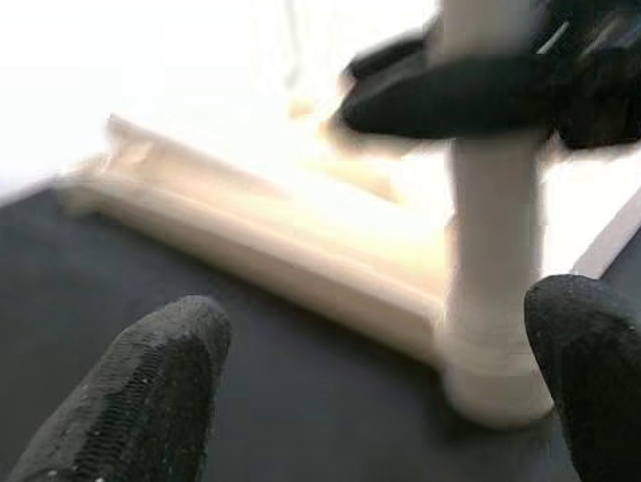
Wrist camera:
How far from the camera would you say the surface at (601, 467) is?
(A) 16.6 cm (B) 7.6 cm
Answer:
(B)
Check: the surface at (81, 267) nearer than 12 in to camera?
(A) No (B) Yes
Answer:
(A)
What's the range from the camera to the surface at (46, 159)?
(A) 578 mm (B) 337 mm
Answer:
(A)
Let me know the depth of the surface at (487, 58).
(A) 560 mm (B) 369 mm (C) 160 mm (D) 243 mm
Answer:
(C)
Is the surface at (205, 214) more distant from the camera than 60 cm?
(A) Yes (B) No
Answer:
(B)
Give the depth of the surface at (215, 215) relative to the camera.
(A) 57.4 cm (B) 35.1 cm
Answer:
(B)
